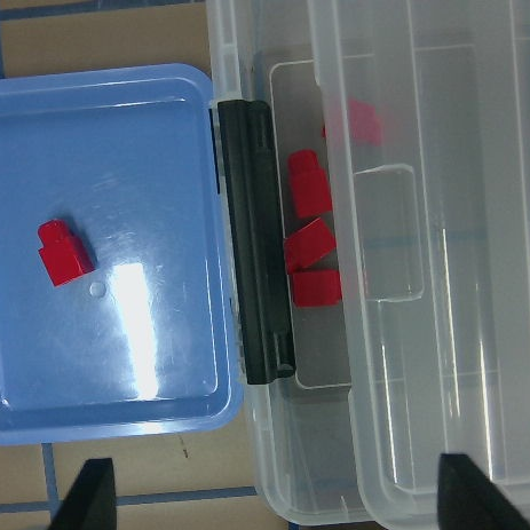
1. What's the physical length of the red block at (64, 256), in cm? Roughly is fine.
~6 cm.
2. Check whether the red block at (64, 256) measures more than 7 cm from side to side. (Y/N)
N.
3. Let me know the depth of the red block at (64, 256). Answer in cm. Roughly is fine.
~48 cm.
